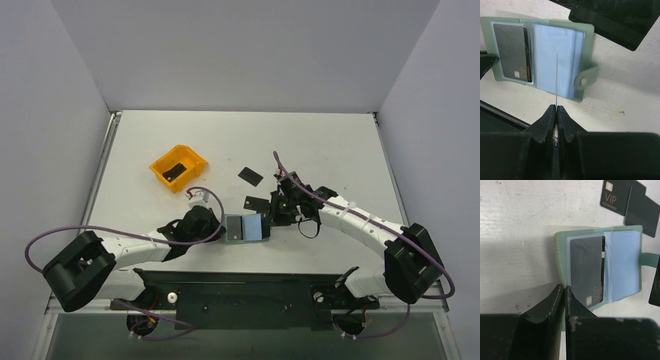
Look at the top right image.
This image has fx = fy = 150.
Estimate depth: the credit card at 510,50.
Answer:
Approximately 21.0 cm
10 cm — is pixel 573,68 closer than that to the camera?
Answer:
No
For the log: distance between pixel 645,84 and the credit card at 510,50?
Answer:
Approximately 18.5 cm
